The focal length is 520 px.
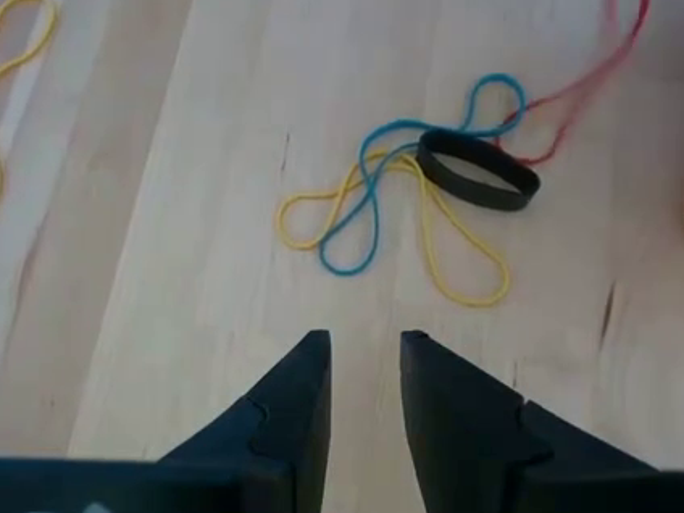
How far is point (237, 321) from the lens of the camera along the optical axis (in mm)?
252

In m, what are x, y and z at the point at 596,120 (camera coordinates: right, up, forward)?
(0.126, 0.068, 0.271)

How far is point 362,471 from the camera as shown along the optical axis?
234 mm

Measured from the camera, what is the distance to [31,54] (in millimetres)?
294

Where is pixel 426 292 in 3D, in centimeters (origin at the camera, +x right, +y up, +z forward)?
(4.0, -1.7, 25.3)

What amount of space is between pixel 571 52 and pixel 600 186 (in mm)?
74

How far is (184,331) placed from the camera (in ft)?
0.83

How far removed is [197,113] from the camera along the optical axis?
28.0 cm

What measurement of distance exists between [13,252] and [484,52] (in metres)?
0.27

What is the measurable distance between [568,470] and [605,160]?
244 millimetres

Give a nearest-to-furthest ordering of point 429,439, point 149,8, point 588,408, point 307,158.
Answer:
1. point 429,439
2. point 588,408
3. point 307,158
4. point 149,8

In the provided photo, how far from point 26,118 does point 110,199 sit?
75mm

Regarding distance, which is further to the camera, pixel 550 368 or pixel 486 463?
pixel 550 368

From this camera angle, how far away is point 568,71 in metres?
0.28

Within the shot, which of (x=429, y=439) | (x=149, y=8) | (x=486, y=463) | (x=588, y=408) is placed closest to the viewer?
(x=486, y=463)

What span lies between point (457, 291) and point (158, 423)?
0.511 feet

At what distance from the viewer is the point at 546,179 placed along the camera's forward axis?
10.43 inches

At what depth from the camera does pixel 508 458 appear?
60mm

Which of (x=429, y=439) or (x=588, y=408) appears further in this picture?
(x=588, y=408)

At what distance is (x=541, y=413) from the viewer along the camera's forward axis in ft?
0.23

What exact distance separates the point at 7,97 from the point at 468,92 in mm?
259

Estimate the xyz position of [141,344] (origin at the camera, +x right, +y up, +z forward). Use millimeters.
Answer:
(-100, -44, 251)
